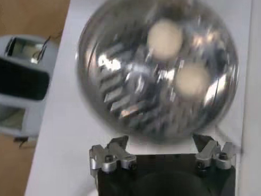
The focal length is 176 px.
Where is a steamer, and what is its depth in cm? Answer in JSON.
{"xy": [118, 101], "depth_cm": 36.8}
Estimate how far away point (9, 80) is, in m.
0.827
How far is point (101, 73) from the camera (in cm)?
37.1
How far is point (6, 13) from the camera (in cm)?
121.1
